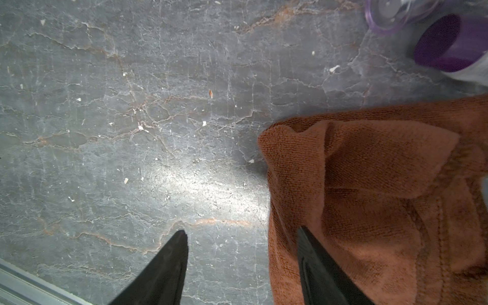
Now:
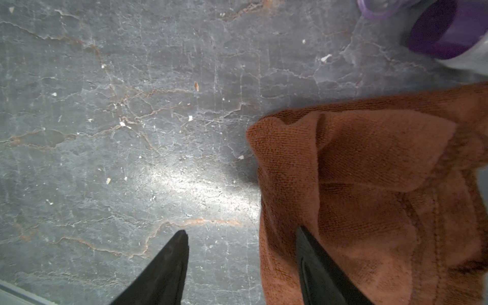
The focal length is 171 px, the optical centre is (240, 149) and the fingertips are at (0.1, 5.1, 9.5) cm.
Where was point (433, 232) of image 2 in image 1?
[437, 237]
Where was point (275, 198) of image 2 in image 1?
[281, 200]
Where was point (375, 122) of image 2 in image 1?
[381, 132]
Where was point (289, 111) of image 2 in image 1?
[299, 119]
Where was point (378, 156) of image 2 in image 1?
[384, 164]
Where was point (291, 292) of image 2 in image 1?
[298, 290]
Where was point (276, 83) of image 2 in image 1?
[286, 92]
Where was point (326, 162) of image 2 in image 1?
[333, 168]
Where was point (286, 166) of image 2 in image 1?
[295, 171]
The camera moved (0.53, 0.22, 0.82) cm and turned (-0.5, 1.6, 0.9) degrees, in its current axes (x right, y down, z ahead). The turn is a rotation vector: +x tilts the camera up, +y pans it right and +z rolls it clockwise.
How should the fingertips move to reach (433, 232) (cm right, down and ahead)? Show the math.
In image 1: (437, 237)
Lens distortion: small
Corrected for the turn = (437, 237) rotated by (0.5, -1.6, -0.9) degrees = (427, 229)
Parallax in x = 427 - 433 = -6 px, too small to triangulate
Depth ≈ 11.0 cm
Right of the camera ≈ 12.4 cm
Down from the camera ≈ 5.0 cm
Offset = (right, down, depth) - fingertips = (12.4, 5.0, 11.0) - (0.1, 5.1, 9.5) = (12.3, -0.1, 1.5) cm
Is that point where the fingertips would close? no
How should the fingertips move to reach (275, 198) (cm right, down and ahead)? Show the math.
In image 1: (281, 200)
Lens distortion: small
Corrected for the turn = (281, 200) rotated by (0.5, -1.6, -0.9) degrees = (277, 197)
Parallax in x = 277 - 275 = 2 px, too small to triangulate
Depth ≈ 10.2 cm
Right of the camera ≈ 2.1 cm
Down from the camera ≈ 2.7 cm
Offset = (right, down, depth) - fingertips = (2.1, 2.7, 10.2) - (0.1, 5.1, 9.5) = (2.0, -2.4, 0.7) cm
Is that point where the fingertips would close? no
